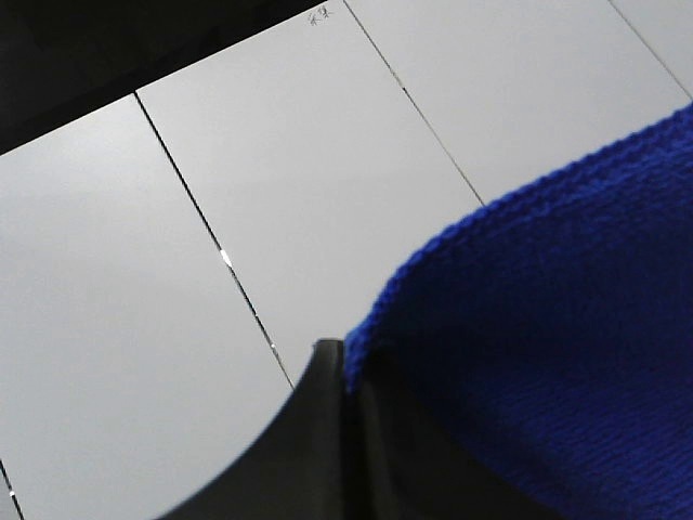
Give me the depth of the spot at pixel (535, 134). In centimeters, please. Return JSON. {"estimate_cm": 80.7}
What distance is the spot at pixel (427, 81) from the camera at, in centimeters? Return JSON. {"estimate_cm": 83.5}
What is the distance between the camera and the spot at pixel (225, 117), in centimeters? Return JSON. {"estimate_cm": 81.4}
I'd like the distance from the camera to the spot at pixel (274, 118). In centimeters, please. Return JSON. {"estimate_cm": 81.3}
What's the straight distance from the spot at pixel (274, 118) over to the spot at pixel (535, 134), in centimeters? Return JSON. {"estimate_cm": 39.4}
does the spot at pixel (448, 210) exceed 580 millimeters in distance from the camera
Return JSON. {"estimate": true}
